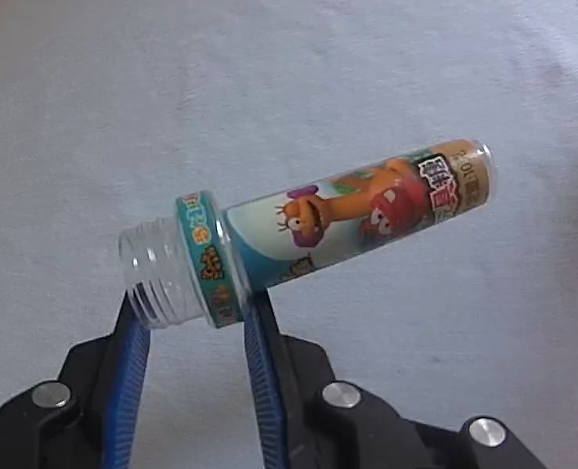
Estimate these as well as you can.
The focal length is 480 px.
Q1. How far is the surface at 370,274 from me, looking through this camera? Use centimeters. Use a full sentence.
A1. The range from the camera to the surface at 370,274 is 16.6 cm.

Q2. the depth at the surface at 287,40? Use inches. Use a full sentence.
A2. In this image, the depth of the surface at 287,40 is roughly 7.2 in.

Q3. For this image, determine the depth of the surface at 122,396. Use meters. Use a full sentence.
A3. From where the picture was taken, the surface at 122,396 is about 0.079 m away.

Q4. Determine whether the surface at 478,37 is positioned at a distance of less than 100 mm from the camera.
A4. no

